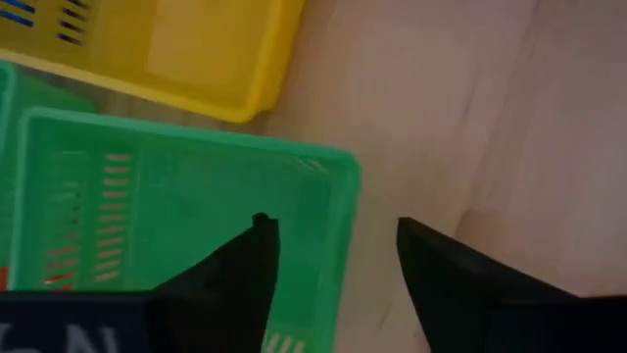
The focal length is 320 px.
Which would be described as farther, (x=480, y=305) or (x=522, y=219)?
(x=522, y=219)

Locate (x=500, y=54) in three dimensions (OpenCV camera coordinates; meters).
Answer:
(0.086, -0.058, 0.147)

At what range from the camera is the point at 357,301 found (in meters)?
0.166

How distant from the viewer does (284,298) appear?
0.171 meters

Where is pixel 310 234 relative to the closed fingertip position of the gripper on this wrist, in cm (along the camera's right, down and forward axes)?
(-1.3, 1.0, 5.7)

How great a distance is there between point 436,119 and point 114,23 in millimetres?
193

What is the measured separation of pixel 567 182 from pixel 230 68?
0.176 metres

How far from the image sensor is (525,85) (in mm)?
145

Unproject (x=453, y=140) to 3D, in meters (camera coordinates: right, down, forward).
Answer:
(0.066, -0.019, 0.153)

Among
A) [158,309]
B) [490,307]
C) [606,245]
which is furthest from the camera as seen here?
[606,245]

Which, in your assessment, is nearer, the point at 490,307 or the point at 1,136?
the point at 490,307

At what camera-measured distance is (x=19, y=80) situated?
0.150 metres

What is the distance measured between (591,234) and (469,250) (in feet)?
0.349

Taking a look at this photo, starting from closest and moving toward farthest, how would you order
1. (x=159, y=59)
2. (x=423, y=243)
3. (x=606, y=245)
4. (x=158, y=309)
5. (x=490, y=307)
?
(x=158, y=309)
(x=490, y=307)
(x=423, y=243)
(x=606, y=245)
(x=159, y=59)

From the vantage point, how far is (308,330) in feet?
0.556

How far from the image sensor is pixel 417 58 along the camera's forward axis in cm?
15.5

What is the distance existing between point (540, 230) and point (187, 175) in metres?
0.183

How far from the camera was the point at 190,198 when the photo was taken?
180mm

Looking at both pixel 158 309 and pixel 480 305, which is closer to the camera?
pixel 158 309

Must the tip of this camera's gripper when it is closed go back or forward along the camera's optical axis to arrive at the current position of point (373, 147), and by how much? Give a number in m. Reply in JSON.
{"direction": "forward", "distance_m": 0.051}

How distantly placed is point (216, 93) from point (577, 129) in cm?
17.9

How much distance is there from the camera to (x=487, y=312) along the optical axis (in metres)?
0.062

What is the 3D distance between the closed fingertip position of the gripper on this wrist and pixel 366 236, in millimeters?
57

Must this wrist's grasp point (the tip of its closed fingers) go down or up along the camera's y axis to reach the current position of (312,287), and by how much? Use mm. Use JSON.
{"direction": "down", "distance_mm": 38}

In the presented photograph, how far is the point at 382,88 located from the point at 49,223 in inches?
6.63

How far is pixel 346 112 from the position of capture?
0.163 m

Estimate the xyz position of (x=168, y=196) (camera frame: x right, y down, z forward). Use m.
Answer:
(-0.085, 0.010, 0.182)
